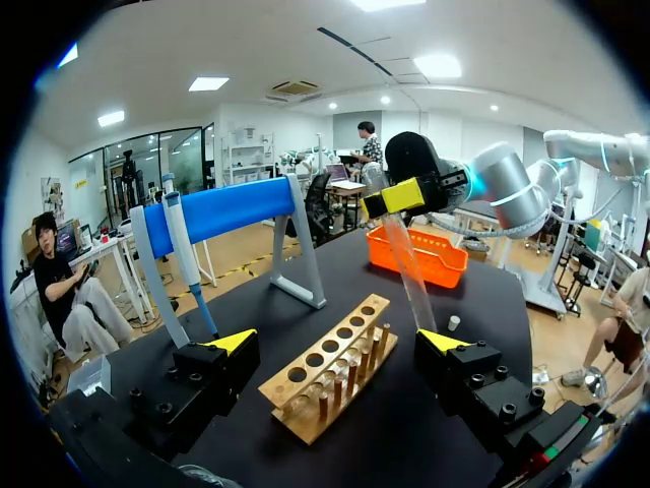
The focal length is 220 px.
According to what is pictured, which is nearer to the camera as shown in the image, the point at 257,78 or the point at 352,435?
the point at 352,435

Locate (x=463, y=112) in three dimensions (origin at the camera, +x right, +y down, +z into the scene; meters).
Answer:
(2.850, -3.175, 3.396)

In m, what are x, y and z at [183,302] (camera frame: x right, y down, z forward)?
(-1.361, 0.426, 1.543)

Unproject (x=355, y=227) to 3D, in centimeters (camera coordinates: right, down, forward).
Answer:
(27.1, -36.7, 287.1)

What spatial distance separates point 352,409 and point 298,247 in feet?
8.06

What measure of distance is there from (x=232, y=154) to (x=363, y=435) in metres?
4.92

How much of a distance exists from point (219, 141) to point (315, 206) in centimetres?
360.9

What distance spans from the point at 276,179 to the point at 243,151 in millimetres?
4658

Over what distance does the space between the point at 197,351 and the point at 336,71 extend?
3.87m

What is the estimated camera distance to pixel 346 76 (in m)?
2.75

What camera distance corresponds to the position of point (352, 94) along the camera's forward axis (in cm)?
349.8

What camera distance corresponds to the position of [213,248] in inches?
101.55

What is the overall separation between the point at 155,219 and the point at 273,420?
311mm

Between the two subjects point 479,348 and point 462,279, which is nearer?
point 479,348

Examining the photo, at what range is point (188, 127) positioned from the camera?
376.3 centimetres

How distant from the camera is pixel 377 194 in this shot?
0.638 ft

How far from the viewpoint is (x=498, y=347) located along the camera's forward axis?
0.32 meters

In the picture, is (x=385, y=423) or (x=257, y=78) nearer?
(x=385, y=423)

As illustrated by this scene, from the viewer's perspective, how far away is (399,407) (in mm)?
244

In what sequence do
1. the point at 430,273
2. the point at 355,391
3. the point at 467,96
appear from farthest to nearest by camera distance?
the point at 467,96, the point at 430,273, the point at 355,391

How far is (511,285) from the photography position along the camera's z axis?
517mm

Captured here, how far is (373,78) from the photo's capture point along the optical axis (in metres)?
2.78

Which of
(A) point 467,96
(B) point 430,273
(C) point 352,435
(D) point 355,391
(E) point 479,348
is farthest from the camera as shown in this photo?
(A) point 467,96
